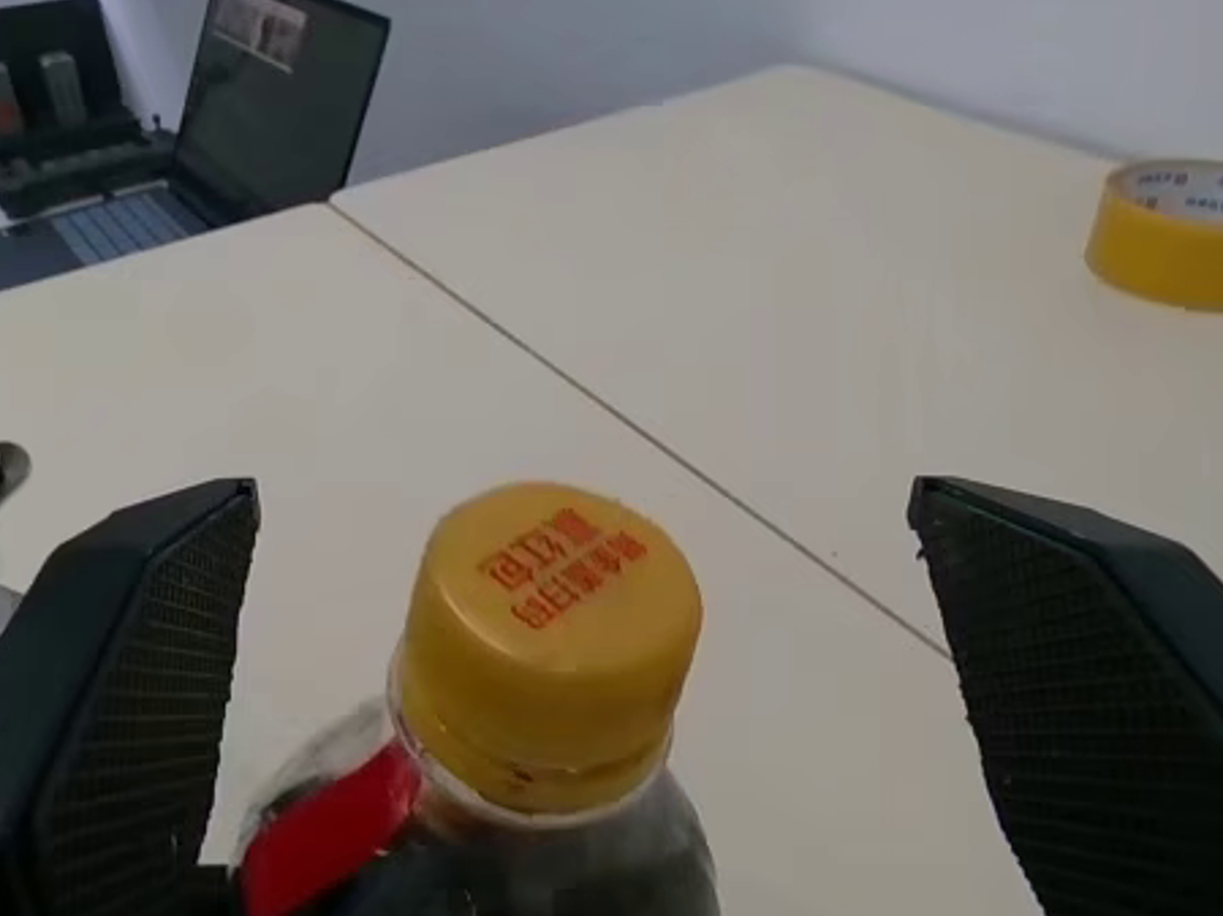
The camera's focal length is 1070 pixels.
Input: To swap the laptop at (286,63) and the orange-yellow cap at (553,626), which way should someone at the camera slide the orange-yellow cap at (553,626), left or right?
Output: Left.
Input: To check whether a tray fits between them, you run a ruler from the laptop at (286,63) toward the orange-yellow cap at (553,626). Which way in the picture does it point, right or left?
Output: Right.
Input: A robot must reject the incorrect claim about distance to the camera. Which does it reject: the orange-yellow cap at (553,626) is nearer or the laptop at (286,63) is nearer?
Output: The laptop is nearer.
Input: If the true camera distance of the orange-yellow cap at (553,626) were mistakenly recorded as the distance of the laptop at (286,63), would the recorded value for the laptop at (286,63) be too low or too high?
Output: Too low.
